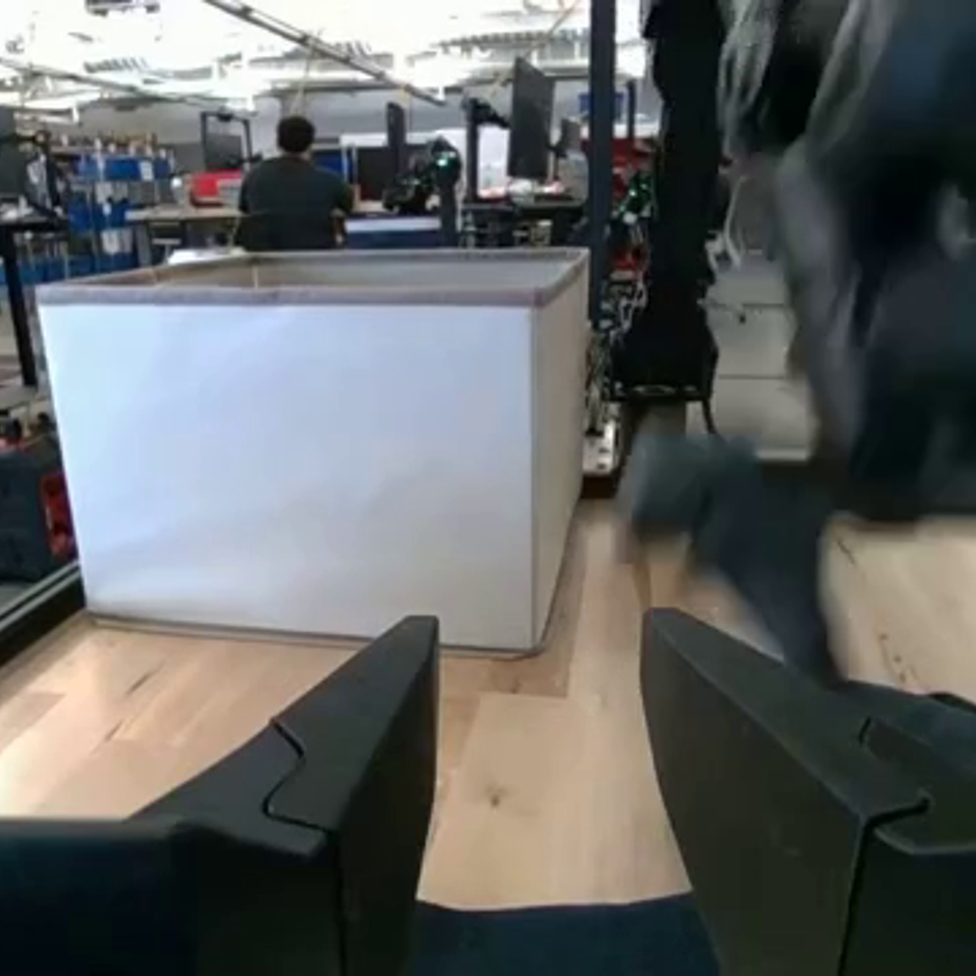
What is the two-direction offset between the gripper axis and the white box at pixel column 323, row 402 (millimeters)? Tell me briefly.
The gripper should go 87mm left and 59mm down.
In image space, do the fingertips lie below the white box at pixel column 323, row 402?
Yes.
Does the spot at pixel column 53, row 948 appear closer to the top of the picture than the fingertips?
No.
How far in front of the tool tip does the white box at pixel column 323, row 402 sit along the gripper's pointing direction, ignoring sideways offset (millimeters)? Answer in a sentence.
Along the gripper's pointing direction, the white box at pixel column 323, row 402 lies ahead of the fingertips by 366mm.
